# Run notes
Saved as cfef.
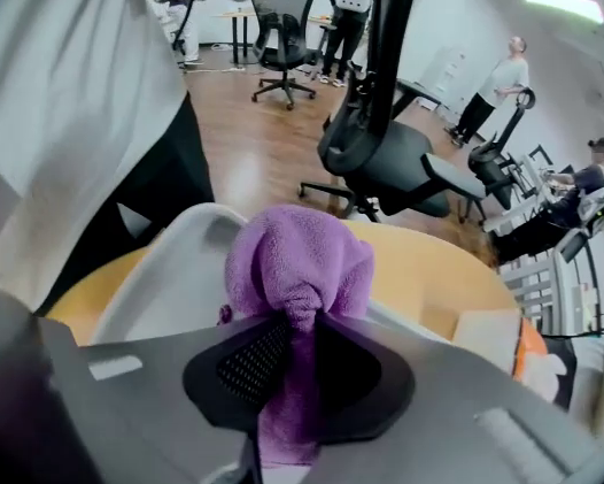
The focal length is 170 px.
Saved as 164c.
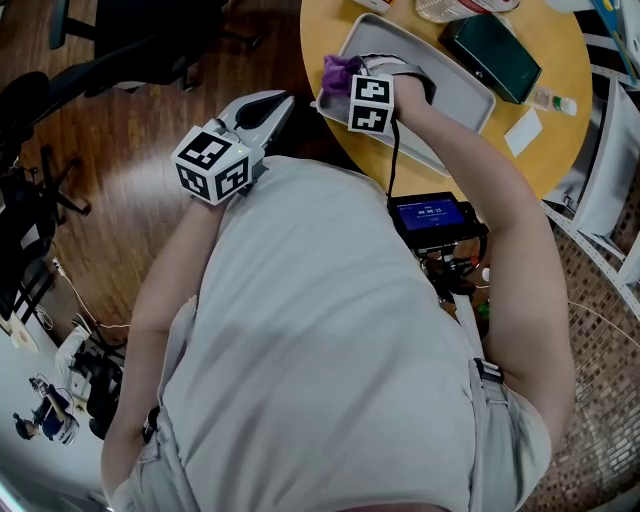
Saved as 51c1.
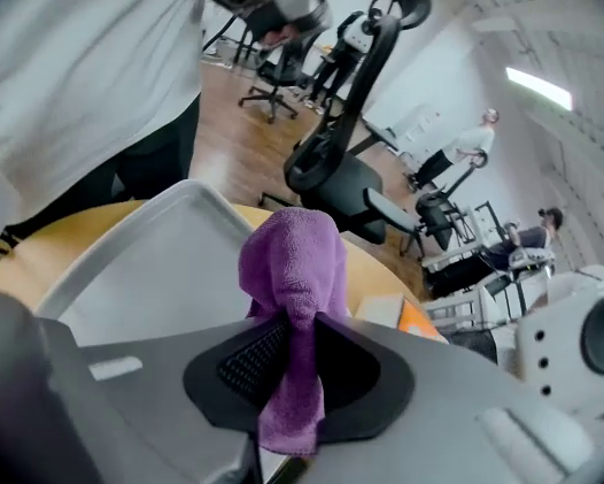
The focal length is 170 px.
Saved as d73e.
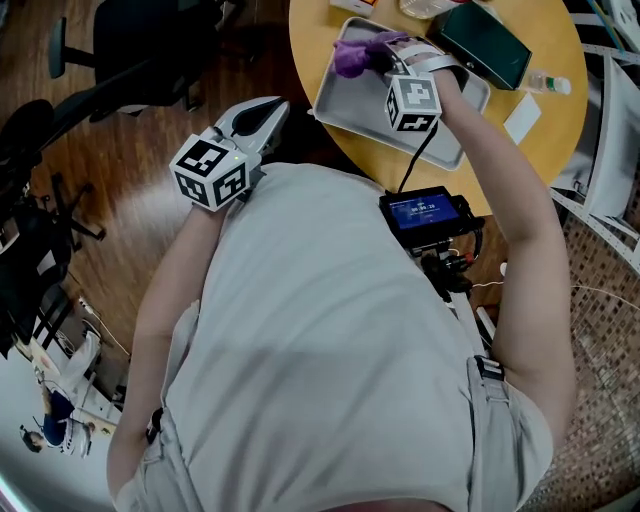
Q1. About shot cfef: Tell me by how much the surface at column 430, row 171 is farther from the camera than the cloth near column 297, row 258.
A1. Depth difference is 24.4 centimeters.

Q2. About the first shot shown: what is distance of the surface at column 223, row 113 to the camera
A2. 122.6 centimeters from the camera.

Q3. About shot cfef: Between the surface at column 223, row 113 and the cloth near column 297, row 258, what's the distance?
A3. That's roughly 175.0 centimeters.

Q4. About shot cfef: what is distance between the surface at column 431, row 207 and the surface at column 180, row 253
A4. Estimated: 73.6 centimeters.

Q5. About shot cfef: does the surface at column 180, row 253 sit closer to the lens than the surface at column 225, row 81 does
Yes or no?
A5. Yes

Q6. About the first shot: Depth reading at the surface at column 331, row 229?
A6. It's roughly 10.5 centimeters from the lens.

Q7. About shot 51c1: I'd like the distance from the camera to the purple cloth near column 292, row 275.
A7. I'd say 10.3 centimeters.

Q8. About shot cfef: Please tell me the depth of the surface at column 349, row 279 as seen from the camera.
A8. Close to 10.9 centimeters.

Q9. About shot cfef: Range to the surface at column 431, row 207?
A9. It's about 55.0 centimeters away.

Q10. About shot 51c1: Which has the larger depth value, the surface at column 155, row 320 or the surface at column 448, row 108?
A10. Looks like the surface at column 448, row 108.

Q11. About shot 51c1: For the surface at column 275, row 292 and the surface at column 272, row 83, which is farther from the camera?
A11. The more distant is the surface at column 272, row 83.

